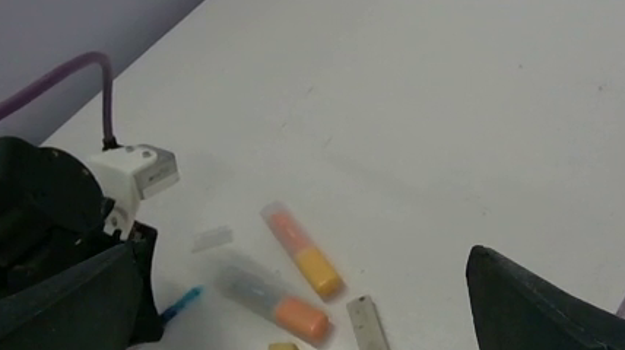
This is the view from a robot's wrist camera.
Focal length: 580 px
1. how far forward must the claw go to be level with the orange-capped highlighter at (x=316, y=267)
0.177 meters from the fingertips.
